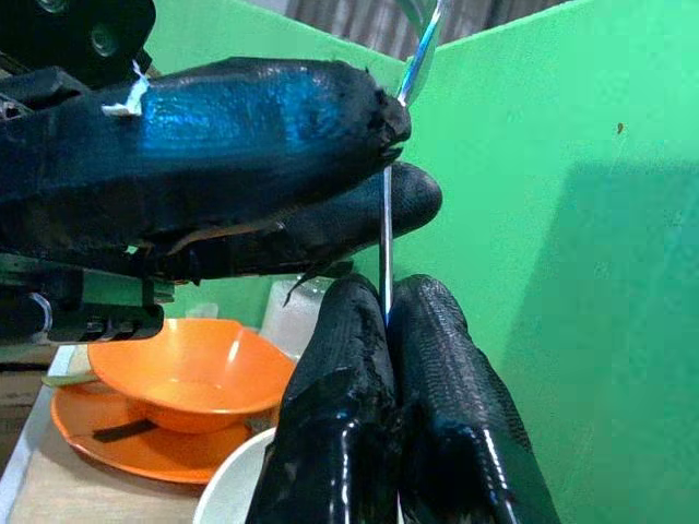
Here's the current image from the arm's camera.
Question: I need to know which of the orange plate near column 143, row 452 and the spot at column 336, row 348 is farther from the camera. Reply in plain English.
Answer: The orange plate near column 143, row 452 is deeper.

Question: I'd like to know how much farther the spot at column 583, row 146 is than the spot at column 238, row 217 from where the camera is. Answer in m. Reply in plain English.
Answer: The spot at column 583, row 146 sits 0.277 meters further back.

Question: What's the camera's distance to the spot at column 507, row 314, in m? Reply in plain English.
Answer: Close to 0.370 meters.

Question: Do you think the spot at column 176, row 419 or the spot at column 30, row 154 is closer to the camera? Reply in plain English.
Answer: It's the spot at column 30, row 154.

